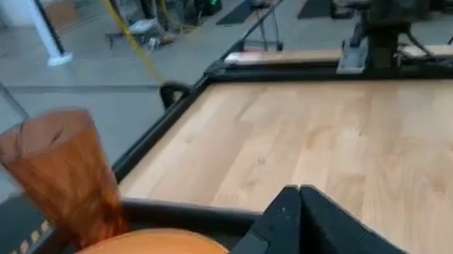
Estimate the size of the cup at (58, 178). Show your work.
True span ≈ 14.9 cm
Endpoints: (35, 118), (85, 247)
Span in the image = √((85 - 35)² + (247 - 118)²) = 138 px
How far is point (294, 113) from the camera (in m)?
0.64
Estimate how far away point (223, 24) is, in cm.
514.6
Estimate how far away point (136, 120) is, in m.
2.80
